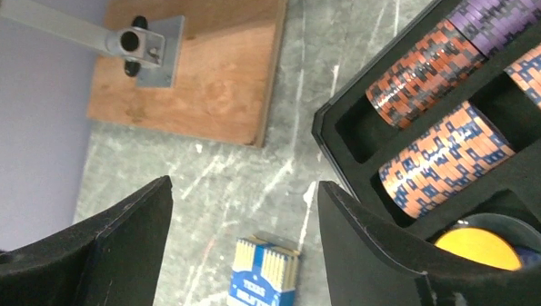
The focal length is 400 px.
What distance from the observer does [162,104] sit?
53.5 centimetres

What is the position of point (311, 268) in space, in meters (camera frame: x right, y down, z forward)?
(0.036, 0.104, 0.361)

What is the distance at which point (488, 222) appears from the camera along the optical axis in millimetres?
225

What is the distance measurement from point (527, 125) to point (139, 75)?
500mm

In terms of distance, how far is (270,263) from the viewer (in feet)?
1.199

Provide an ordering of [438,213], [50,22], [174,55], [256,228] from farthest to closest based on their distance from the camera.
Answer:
[174,55] > [50,22] > [256,228] > [438,213]

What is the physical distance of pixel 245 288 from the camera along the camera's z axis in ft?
1.252

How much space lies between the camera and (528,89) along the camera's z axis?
0.657 feet

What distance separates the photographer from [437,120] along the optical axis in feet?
0.804

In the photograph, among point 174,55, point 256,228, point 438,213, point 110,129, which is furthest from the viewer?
point 110,129

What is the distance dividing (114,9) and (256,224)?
0.502 meters

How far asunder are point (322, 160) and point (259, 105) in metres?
0.092

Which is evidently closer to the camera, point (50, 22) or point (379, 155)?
point (379, 155)

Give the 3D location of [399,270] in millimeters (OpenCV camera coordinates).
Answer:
(21, 19, 66)

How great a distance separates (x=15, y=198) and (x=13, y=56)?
0.822 ft

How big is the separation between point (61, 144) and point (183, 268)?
41.2cm

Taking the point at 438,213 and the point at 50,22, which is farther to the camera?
the point at 50,22

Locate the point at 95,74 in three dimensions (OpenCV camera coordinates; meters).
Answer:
(-0.315, -0.142, 0.693)

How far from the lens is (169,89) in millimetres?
527

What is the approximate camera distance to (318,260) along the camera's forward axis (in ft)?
1.171

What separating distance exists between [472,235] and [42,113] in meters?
0.718

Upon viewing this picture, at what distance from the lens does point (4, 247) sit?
69.2 cm

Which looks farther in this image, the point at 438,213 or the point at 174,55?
the point at 174,55
